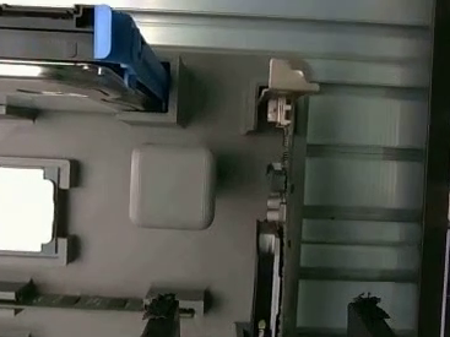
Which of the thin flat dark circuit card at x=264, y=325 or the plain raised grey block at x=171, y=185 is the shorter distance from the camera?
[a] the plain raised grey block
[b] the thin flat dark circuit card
a
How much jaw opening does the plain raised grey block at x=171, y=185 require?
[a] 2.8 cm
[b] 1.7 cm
a
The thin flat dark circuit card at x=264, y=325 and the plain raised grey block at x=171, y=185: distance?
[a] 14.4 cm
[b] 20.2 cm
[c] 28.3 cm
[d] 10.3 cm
d
